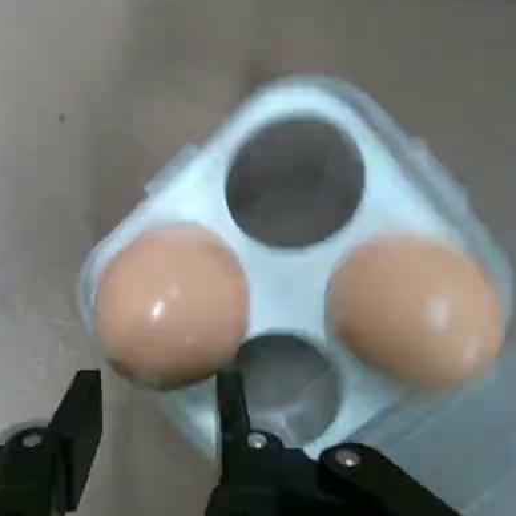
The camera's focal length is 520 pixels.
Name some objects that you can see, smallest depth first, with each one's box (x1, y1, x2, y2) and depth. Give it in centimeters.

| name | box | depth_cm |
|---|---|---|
| brown egg | [94, 225, 249, 388] | 12.0 |
| brown egg | [327, 235, 504, 390] | 12.5 |
| white plastic egg tray | [78, 78, 512, 457] | 17.5 |

